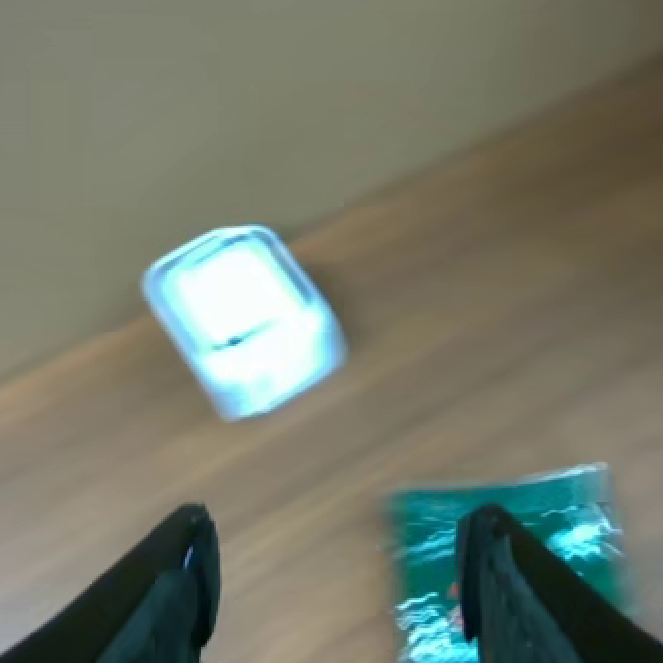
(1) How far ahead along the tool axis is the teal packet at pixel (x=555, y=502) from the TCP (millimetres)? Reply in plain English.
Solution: Along the gripper's pointing direction, the teal packet at pixel (x=555, y=502) lies ahead of the fingertips by 251 mm.
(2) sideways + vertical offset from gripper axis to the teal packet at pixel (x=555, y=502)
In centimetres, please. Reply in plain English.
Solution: To line the gripper up with the teal packet at pixel (x=555, y=502) in its own frame, it should move 13.8 cm to the right and 22.6 cm down.
